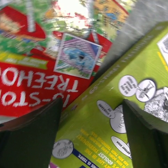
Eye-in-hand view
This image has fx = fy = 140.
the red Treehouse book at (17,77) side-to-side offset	6.5 centimeters left
